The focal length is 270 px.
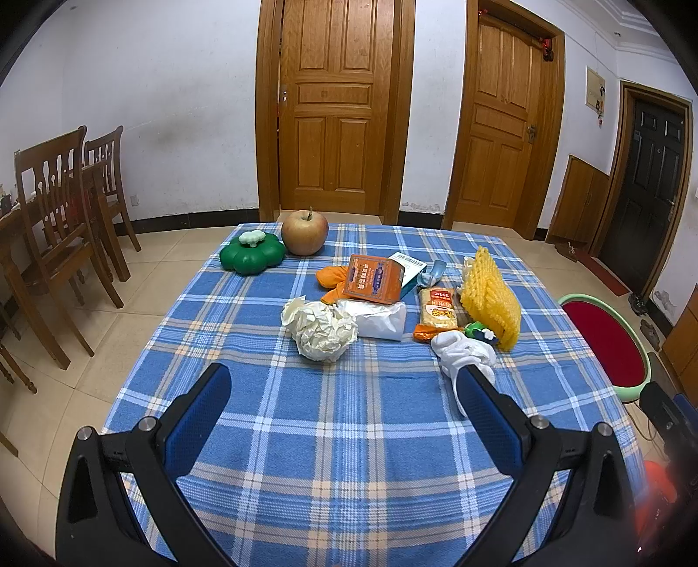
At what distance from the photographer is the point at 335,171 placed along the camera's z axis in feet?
6.182

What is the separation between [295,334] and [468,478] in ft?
0.618

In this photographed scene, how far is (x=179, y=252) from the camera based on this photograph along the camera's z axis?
153.0 cm

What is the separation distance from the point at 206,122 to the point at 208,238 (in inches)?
32.36

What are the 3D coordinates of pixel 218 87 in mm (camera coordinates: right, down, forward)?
(-820, -1299, 1213)

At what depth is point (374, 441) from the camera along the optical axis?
0.579 feet

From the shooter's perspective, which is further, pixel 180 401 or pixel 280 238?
pixel 280 238

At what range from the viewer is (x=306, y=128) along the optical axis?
66.75 inches

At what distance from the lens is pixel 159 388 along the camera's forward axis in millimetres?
190

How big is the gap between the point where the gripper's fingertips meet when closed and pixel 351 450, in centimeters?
9.2

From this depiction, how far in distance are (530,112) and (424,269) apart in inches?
93.37

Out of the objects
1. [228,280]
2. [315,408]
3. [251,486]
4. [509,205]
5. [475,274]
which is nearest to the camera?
[251,486]

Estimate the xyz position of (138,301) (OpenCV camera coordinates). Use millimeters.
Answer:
(-1119, 65, 1123)

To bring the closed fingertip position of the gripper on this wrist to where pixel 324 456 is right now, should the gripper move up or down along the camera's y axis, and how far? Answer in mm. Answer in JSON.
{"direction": "down", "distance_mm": 85}

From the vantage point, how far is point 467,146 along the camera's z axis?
62.65 inches

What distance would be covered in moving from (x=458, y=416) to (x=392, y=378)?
0.069 meters

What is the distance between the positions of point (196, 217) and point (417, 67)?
6.192ft

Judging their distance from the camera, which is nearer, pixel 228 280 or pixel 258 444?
pixel 258 444

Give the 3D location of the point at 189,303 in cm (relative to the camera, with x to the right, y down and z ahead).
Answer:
(-19.4, 1.8, 29.2)

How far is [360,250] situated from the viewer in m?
0.419

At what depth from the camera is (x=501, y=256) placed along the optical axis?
1.442ft

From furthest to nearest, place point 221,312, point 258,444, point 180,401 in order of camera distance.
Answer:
point 221,312
point 258,444
point 180,401

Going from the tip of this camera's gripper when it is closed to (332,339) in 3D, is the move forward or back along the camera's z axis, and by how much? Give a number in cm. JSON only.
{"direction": "forward", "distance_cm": 8.3}

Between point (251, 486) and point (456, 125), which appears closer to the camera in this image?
point (251, 486)

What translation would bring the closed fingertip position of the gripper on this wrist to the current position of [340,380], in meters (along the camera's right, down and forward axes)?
(-0.005, 0.044, 0.092)

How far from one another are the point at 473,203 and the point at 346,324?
7.372 feet

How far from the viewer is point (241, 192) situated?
1692mm
